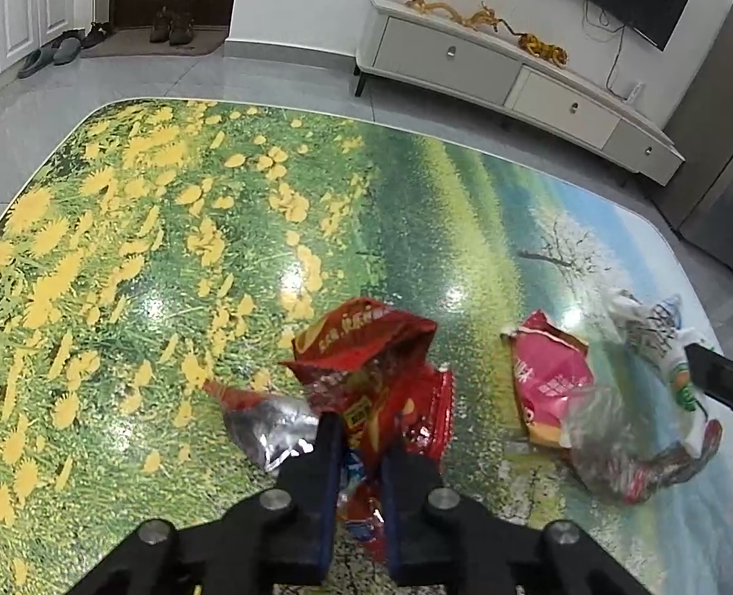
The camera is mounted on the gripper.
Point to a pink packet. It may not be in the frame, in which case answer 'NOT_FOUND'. (x=549, y=381)
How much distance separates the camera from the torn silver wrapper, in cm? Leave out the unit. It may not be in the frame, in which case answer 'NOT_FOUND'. 12.4
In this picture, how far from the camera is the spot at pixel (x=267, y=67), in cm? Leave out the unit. 151.1
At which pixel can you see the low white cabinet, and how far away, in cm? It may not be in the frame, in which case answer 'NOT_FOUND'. (x=494, y=72), 139.2 centimetres
